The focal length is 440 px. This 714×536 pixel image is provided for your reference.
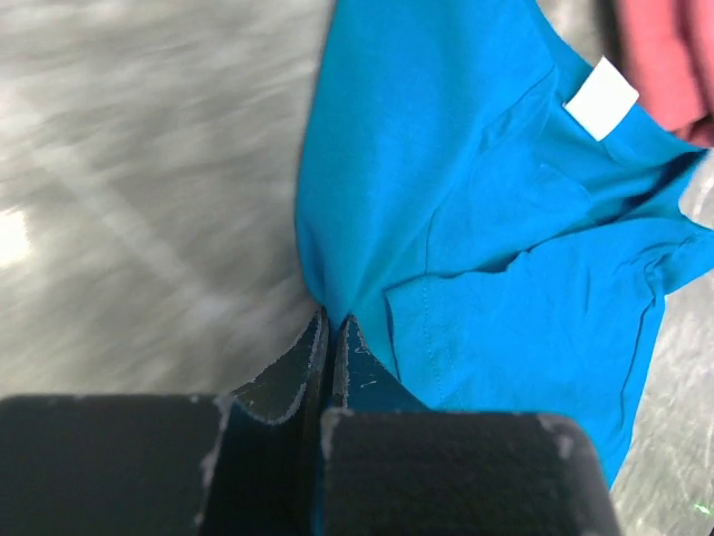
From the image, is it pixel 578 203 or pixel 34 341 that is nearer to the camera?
pixel 34 341

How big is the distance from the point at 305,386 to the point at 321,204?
0.073m

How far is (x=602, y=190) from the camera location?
0.693ft

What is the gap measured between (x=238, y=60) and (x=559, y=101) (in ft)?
0.454

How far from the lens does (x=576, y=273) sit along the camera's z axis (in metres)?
0.217

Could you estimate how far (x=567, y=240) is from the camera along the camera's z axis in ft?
0.686

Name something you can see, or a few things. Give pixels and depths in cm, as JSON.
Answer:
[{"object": "teal t-shirt", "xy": [480, 201], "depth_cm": 17.9}, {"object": "small white neck tag", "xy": [602, 97], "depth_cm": 18.6}]

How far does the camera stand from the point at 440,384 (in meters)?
0.180

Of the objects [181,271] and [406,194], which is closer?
[181,271]

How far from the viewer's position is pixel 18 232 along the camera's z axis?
104 millimetres

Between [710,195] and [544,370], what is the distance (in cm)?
19.3

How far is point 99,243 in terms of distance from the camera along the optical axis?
114 mm

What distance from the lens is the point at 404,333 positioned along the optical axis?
0.554ft

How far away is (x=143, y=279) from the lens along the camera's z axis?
12.1cm

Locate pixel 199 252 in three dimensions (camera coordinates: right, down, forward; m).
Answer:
(-0.046, -0.005, 0.127)

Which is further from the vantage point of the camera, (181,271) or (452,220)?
(452,220)

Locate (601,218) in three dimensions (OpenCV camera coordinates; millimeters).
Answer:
(126, -27, 221)

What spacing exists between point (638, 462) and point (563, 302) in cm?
17.1
